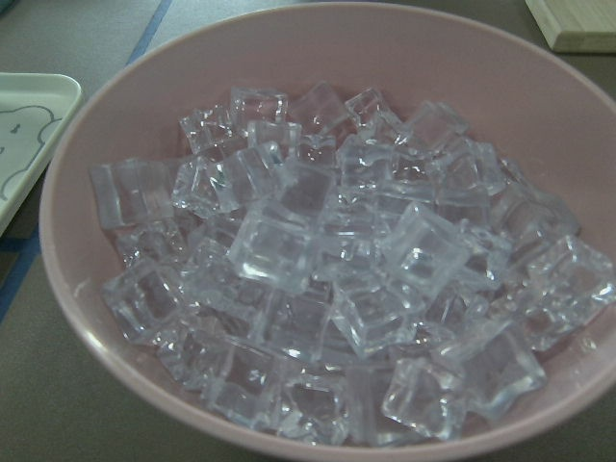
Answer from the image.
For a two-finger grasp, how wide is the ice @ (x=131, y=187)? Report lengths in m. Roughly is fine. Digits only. 0.03
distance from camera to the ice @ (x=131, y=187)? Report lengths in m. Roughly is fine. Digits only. 0.17
